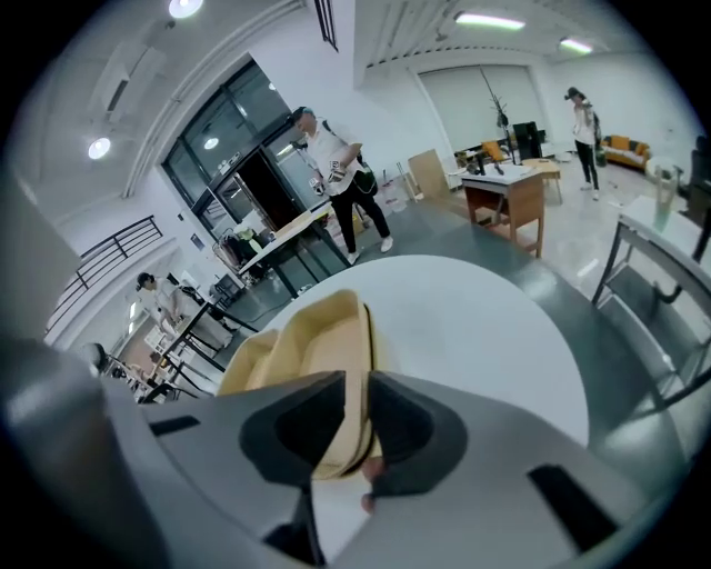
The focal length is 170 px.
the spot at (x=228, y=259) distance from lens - 3.33 meters
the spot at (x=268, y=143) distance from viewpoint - 2.55 meters
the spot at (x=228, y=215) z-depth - 3.22 meters
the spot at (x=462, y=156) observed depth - 2.48 meters
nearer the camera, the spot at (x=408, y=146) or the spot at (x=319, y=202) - the spot at (x=408, y=146)
